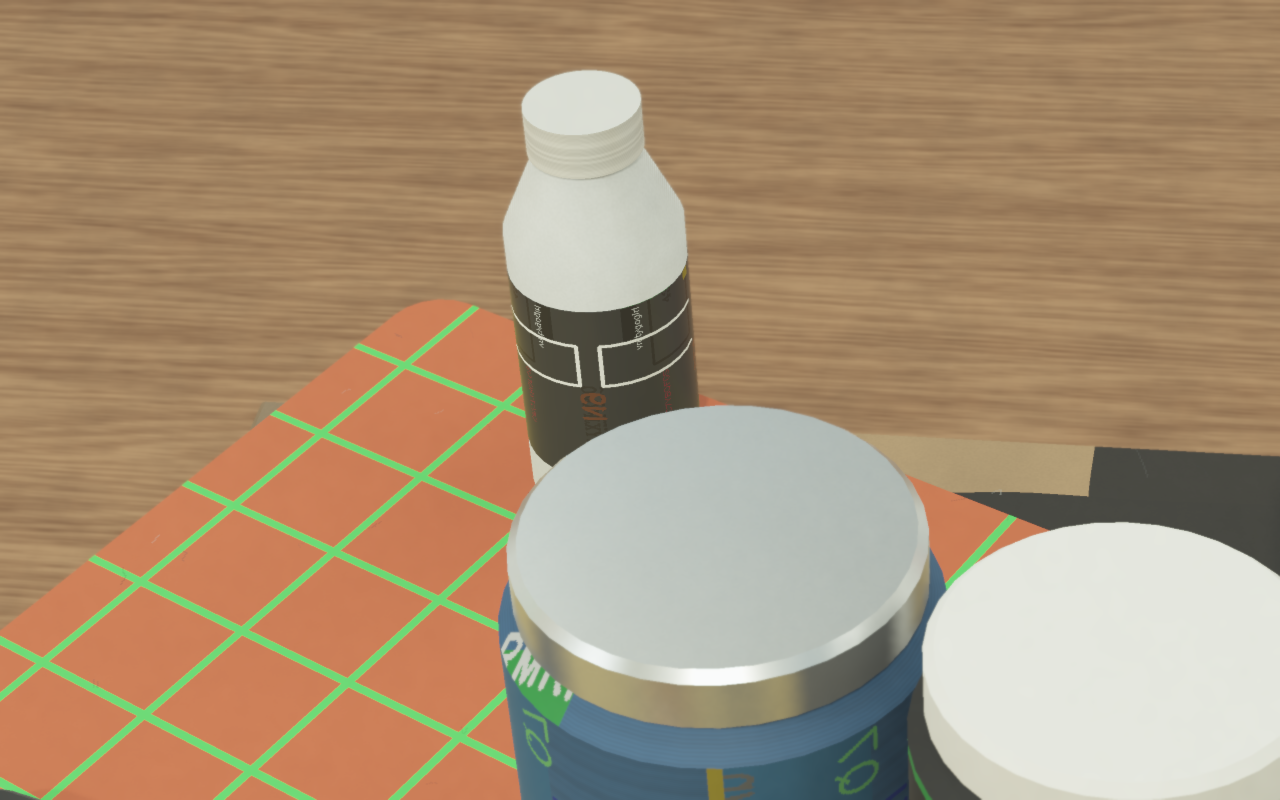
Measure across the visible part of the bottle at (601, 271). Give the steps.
True size ≈ 4.6 cm
Edges: (509, 282), (687, 262)
Size in pixels = √((687 - 509)² + (282 - 262)²) = 179 px
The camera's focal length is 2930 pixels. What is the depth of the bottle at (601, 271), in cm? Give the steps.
Depth = focal length × true size / size in pixels = 2930 × 4.6 / 179 = 75.3 cm
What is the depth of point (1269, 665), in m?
0.51
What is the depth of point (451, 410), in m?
0.83
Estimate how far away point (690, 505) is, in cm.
57.3
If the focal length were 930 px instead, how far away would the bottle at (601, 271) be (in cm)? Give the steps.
Depth = focal length × true size / size in pixels = 930 × 4.6 / 179 = 23.9 cm
